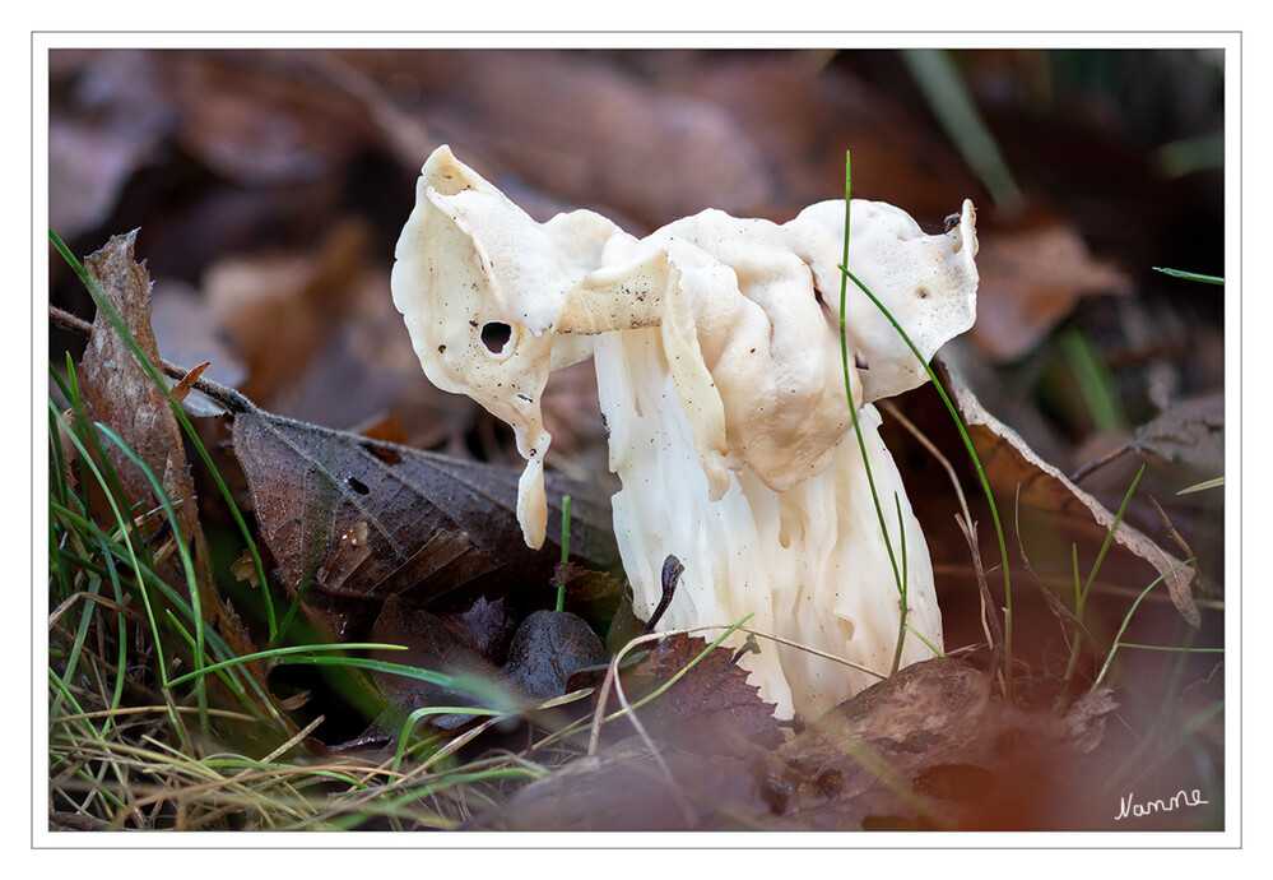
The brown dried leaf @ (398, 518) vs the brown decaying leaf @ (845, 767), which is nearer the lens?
brown decaying leaf

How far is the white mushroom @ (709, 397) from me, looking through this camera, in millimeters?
179

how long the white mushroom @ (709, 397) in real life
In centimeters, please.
7.8

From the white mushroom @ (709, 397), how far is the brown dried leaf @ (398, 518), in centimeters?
5.8

